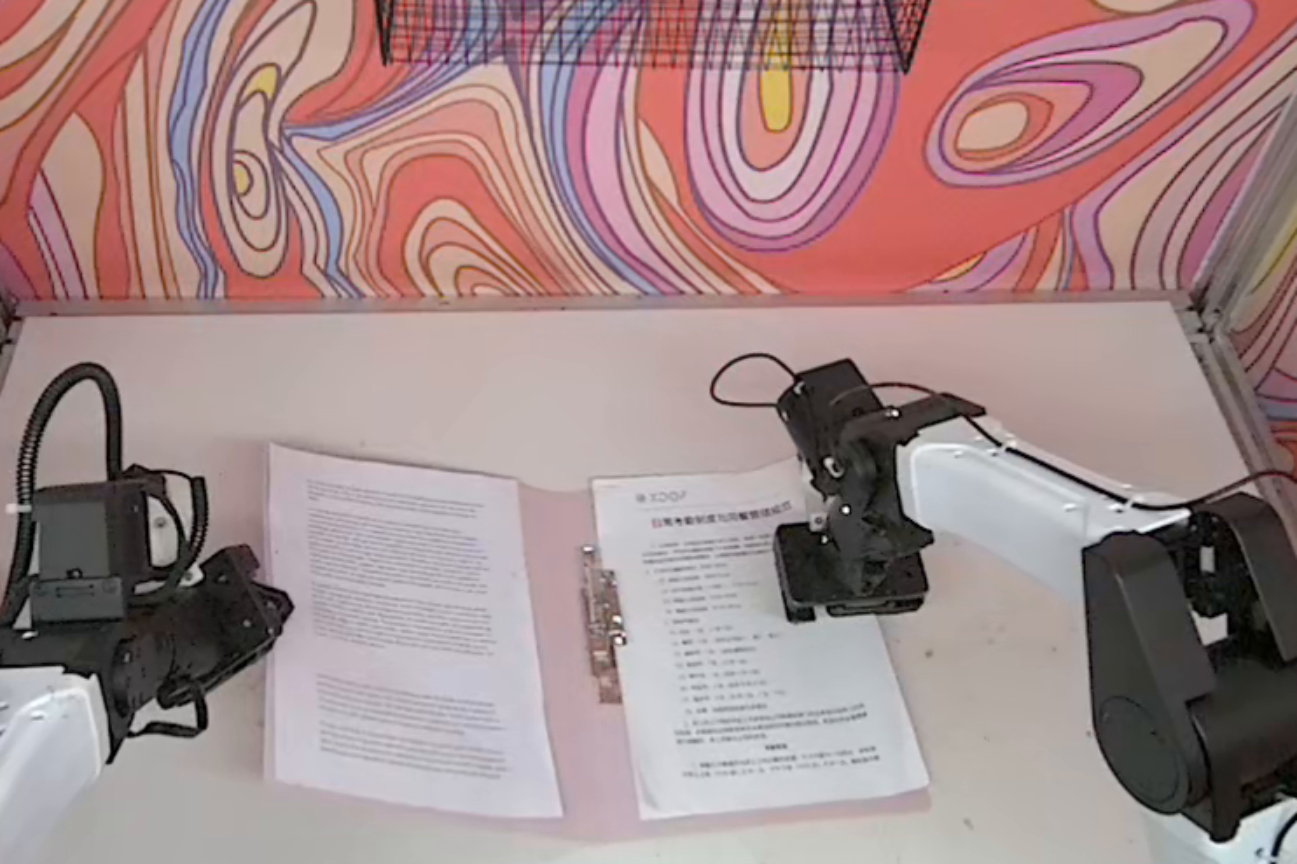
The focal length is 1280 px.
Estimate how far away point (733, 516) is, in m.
1.077
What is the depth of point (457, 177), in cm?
117.1
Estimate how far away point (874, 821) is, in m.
0.905
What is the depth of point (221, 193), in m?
1.178
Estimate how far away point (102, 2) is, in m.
1.040
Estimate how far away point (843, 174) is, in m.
1.183
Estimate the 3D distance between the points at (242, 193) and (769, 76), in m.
0.487
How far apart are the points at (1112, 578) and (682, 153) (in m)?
0.683
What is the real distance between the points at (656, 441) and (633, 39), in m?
0.344
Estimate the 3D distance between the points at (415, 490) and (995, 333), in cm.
60.9
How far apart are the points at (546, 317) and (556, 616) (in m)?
0.371
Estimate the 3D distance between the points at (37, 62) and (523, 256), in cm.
45.9
